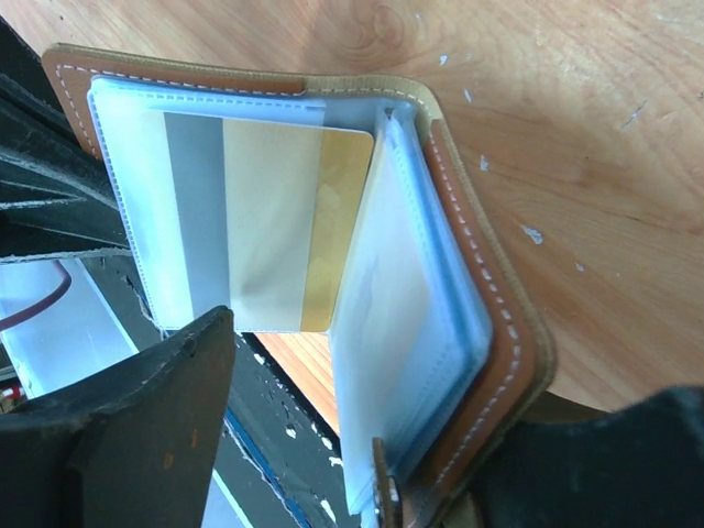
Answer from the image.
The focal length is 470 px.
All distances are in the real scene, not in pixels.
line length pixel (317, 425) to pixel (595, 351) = 14cm.
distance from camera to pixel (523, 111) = 13cm.
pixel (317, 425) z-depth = 24cm.
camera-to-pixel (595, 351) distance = 14cm.
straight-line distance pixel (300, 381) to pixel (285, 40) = 16cm.
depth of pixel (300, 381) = 24cm.
